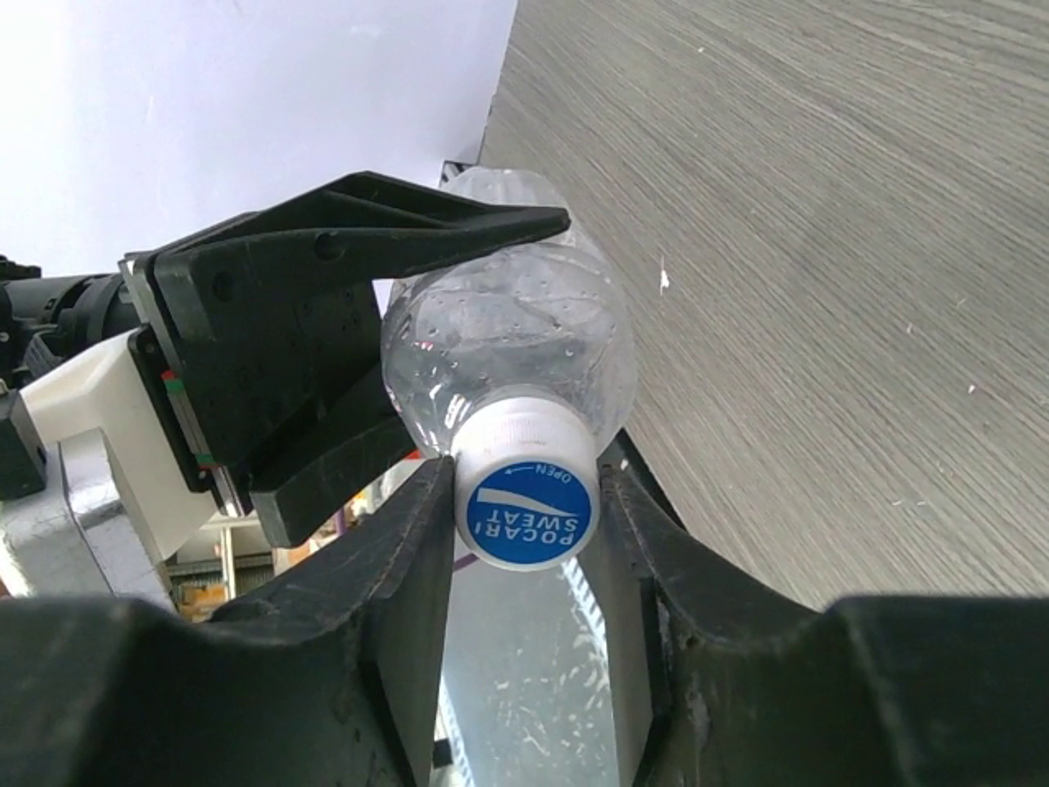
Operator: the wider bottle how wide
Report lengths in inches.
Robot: 2.4
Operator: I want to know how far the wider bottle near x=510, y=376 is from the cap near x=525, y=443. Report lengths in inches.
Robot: 1.5
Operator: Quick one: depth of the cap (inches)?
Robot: 5.3
